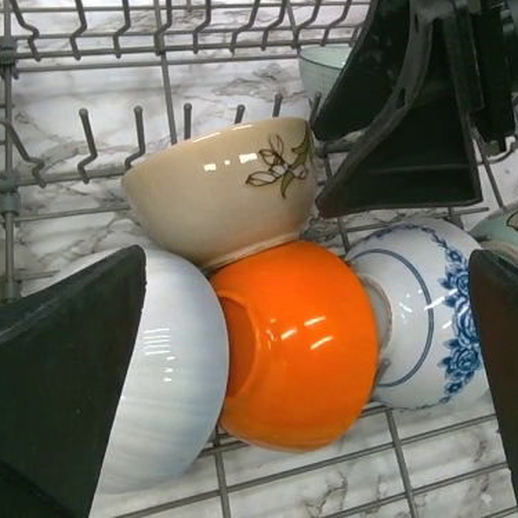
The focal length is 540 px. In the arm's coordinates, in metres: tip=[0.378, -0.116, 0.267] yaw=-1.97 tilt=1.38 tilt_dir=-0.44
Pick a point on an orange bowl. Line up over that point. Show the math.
Orange bowl: at (303, 334)
Spot straight below the gripper: (260, 356)
Offset right in the picture: about 0.020 m
Offset up in the picture: about 0.012 m
Picture right, in the arm's axes = (cos(yaw), sin(yaw)) = (cos(-1.97), sin(-1.97)) = (-0.389, -0.921)
Picture up, in the arm's axes = (-sin(yaw), cos(yaw)) = (0.921, -0.389)
Move = offset right * picture right + offset up * picture up = 0.020 * (-0.389, -0.921) + 0.012 * (0.921, -0.389) = (0.003, -0.023) m
Goal = tip + move = (0.378, -0.116) + (0.003, -0.023) = (0.381, -0.139) m
Distance to move = sqrt(0.003^2 + (-0.023)^2) = 0.023 m
Lined up before the move (within 0.02 m)? 0.023 >= 0.02, so no
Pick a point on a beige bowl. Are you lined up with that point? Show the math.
Beige bowl: at (223, 196)
Spot straight below the gripper: (260, 356)
Offset right in the picture: about -0.025 m
Offset up in the picture: about 0.076 m
Picture right, in the arm's axes = (cos(yaw), sin(yaw)) = (cos(-1.97), sin(-1.97)) = (-0.389, -0.921)
Picture up, in the arm's axes = (-sin(yaw), cos(yaw)) = (0.921, -0.389)
Move = offset right * picture right + offset up * picture up = -0.025 * (-0.389, -0.921) + 0.076 * (0.921, -0.389) = (0.080, -0.007) m
Goal = tip + move = (0.378, -0.116) + (0.080, -0.007) = (0.458, -0.123) m
Distance to move = sqrt(0.080^2 + (-0.007)^2) = 0.080 m
Lined up (within 0.02 m)? 0.080 >= 0.02, so no
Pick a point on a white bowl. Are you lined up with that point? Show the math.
White bowl: at (410, 265)
Spot straight below the gripper: (260, 356)
Offset right in the picture: about 0.078 m
Offset up in the picture: about 0.051 m
Picture right, in the arm's axes = (cos(yaw), sin(yaw)) = (cos(-1.97), sin(-1.97)) = (-0.389, -0.921)
Picture up, in the arm's axes = (-sin(yaw), cos(yaw)) = (0.921, -0.389)
Move = offset right * picture right + offset up * picture up = 0.078 * (-0.389, -0.921) + 0.051 * (0.921, -0.389) = (0.017, -0.092) m
Goal = tip + move = (0.378, -0.116) + (0.017, -0.092) = (0.395, -0.208) m
Distance to move = sqrt(0.017^2 + (-0.092)^2) = 0.094 m
Lined up (within 0.02 m)? 0.094 >= 0.02, so no
